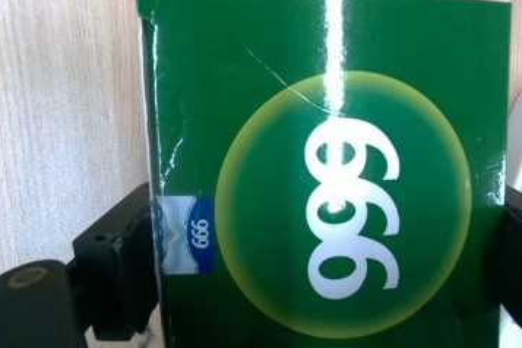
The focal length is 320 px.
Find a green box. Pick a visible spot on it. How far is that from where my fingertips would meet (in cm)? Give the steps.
Where the fingertips would meet: pixel (318, 190), depth ≈ 11.2 cm
Green box: pixel (326, 98), depth ≈ 5.5 cm
Ahead = object depth − fingertip depth = 5.5 − 11.2 = -5.7 cm
Right of the fingertips ≈ -0.3 cm
Down from the fingertips ≈ -1.9 cm
Total distance = √(ahead² + right² + down²) = √((-5.7)² + (-0.3)² + (-1.9)²) = 6.0 cm
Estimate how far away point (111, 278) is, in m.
0.063
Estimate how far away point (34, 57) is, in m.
0.117
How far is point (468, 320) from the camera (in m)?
0.064
